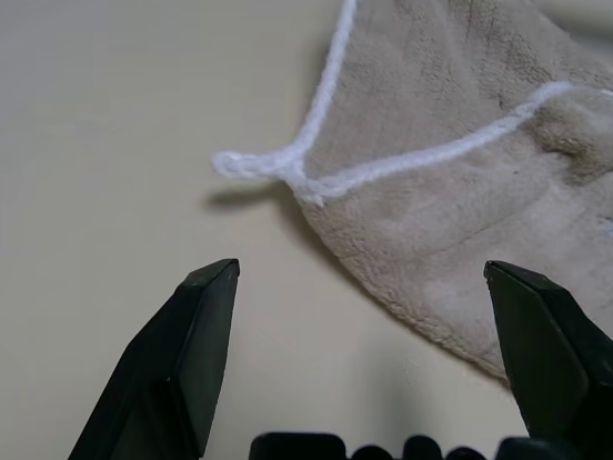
The scene depth at the point at (x=581, y=251) is 203 millimetres.
The scene depth at the point at (x=92, y=0) is 433 millimetres.
The scene depth at the point at (x=288, y=65) is 350 millimetres.
The scene depth at the point at (x=473, y=57) is 278 millimetres.
